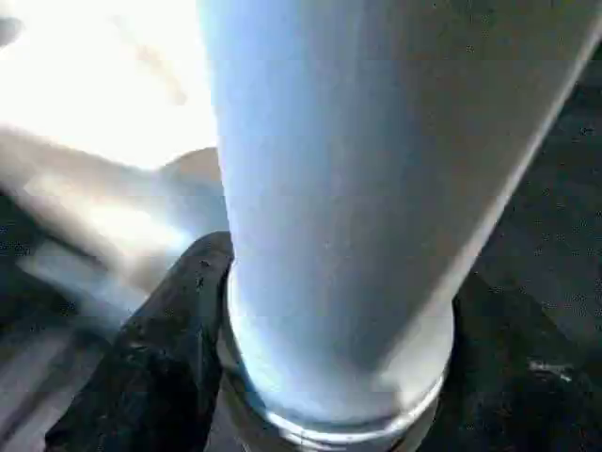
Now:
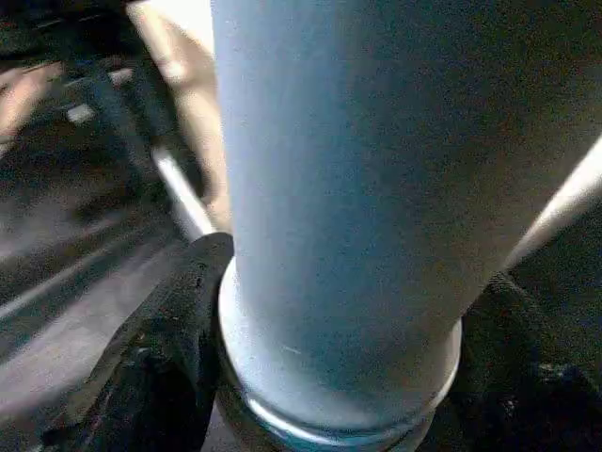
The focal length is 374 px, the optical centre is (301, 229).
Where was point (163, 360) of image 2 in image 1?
on the gripper
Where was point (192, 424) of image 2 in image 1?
on the gripper
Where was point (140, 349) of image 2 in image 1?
on the gripper
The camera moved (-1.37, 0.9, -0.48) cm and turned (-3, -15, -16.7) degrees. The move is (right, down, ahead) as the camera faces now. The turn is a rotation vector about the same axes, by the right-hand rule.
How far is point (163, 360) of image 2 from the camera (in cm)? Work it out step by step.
Same point in image 1: it moves with the camera, so can't triangulate
Depth by eye ≈ 6.4 cm
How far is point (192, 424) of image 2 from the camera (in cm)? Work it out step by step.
Same point in image 1: it moves with the camera, so can't triangulate
Depth by eye ≈ 6.8 cm
